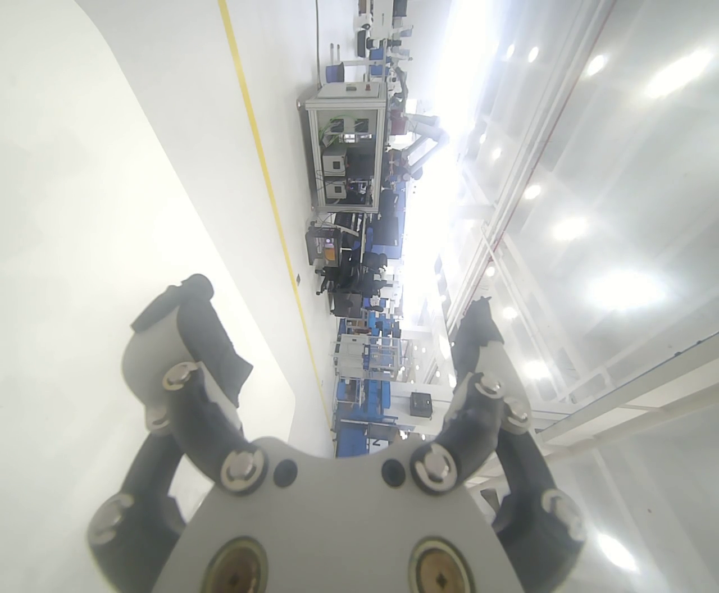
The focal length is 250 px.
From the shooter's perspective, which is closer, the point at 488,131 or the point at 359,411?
the point at 488,131

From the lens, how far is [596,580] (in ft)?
9.87

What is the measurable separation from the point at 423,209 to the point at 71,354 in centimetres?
493.6

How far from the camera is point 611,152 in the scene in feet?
7.51

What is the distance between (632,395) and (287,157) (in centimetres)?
365.8

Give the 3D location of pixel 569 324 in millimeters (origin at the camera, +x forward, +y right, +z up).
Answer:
(2699, 2406, -327)

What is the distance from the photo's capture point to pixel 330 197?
10.530 ft

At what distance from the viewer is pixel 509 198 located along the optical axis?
341.5cm

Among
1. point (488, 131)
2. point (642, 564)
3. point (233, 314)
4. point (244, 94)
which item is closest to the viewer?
point (233, 314)

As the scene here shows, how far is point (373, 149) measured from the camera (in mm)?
3057

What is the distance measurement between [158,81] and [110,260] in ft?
4.06

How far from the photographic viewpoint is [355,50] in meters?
3.98

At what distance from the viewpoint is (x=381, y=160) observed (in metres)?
3.00

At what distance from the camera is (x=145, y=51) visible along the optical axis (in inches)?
37.23

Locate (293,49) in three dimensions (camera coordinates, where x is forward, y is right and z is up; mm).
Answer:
(2337, -488, 2288)

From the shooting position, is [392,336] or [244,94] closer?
[244,94]

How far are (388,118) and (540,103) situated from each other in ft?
5.69

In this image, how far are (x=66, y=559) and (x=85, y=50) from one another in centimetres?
44.0

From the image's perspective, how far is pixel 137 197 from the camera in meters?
0.27

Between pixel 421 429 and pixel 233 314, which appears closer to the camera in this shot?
pixel 233 314

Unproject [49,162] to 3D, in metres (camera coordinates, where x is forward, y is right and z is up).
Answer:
(0.193, -0.228, 0.101)

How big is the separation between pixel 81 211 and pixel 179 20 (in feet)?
4.90

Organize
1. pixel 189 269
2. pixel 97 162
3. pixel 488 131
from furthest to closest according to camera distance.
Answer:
1. pixel 488 131
2. pixel 189 269
3. pixel 97 162
